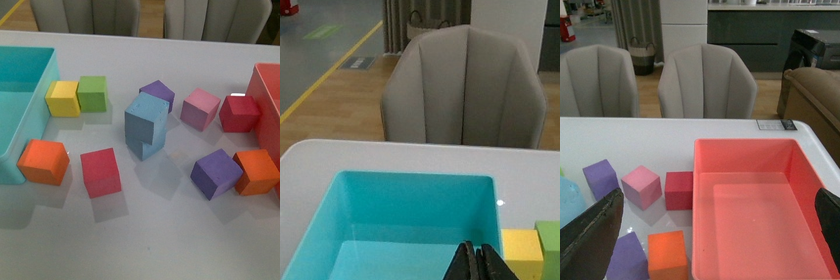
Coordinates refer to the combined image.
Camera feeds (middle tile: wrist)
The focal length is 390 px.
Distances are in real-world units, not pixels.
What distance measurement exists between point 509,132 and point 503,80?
0.132 m

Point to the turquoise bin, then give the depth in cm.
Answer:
[354, 263], 56.1 cm

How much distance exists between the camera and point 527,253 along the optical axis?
487 millimetres

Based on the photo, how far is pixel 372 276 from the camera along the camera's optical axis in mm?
539

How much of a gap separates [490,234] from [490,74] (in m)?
0.555

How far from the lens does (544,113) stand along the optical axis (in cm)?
97.8

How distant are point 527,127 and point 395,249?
1.784 ft

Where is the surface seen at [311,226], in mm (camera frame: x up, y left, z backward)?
(-109, 135, -487)

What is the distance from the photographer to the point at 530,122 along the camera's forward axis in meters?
0.980

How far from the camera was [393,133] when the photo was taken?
104.0cm

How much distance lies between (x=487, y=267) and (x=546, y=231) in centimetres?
47.6

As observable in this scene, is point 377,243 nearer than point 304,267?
No

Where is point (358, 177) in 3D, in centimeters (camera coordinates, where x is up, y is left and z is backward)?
(-5.8, 9.2, -59.7)

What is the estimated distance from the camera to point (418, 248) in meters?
0.585

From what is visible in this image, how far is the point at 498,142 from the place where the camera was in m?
1.027

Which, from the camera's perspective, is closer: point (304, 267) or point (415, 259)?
point (304, 267)

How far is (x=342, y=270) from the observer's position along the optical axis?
1.805 ft
